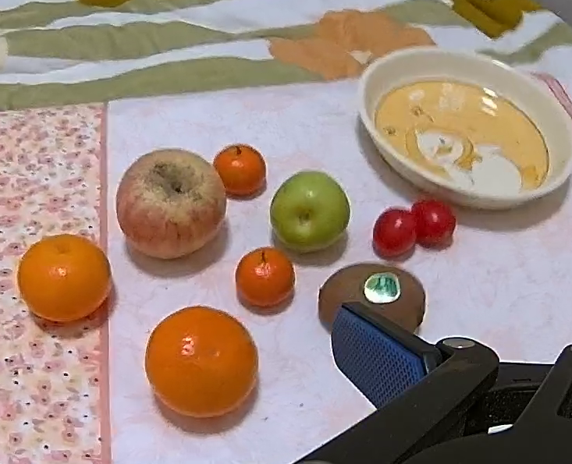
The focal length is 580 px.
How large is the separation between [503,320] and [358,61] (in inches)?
23.53

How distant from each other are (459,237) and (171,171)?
0.710 ft

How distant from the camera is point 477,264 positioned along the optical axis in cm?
40.8

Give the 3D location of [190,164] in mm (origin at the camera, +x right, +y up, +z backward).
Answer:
(-61, 44, -372)

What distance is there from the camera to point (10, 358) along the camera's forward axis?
1.077ft

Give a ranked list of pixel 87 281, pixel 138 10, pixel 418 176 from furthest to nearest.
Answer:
pixel 138 10, pixel 418 176, pixel 87 281

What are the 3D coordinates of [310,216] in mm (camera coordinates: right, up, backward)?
(16, 10, -377)

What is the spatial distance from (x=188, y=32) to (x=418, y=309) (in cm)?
70.8

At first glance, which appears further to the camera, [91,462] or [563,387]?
[91,462]

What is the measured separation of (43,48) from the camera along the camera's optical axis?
845mm

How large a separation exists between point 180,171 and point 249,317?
0.10m

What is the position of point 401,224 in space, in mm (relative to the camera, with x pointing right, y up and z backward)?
(80, 4, -396)

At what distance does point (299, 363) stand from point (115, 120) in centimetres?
27.2

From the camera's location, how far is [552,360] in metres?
0.36

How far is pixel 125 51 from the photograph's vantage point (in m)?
0.87

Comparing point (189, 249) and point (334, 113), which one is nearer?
point (189, 249)

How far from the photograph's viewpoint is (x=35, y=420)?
1.000 feet

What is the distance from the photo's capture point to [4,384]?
0.32 meters

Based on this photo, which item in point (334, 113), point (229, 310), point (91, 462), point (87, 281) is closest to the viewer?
point (91, 462)

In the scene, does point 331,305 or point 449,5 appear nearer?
point 331,305

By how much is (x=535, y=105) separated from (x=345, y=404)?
0.34 meters

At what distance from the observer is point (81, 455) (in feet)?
0.97

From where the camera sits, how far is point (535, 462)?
0.07 m
